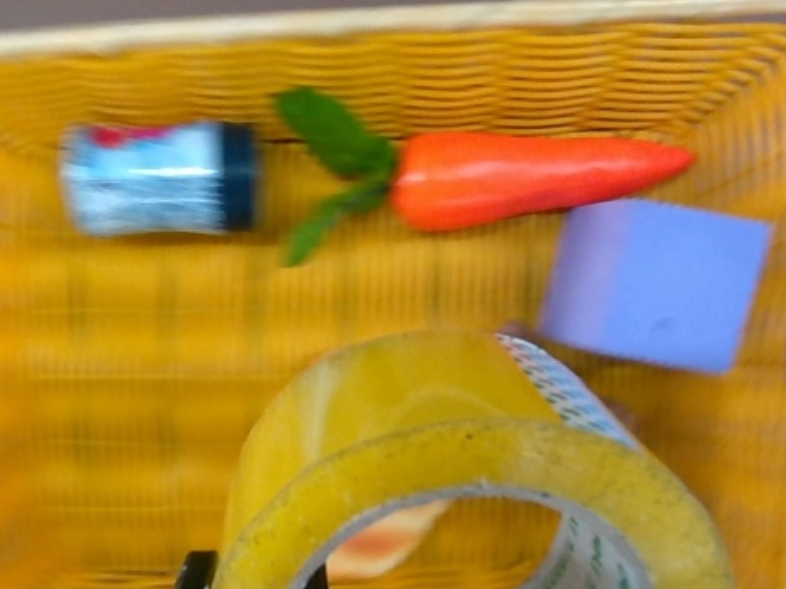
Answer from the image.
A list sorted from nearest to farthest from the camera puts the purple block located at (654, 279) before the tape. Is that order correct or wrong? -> Wrong
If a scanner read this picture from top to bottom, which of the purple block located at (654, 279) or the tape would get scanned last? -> The tape
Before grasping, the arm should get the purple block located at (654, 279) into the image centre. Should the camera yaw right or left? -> Right
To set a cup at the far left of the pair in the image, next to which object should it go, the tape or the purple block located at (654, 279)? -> The tape
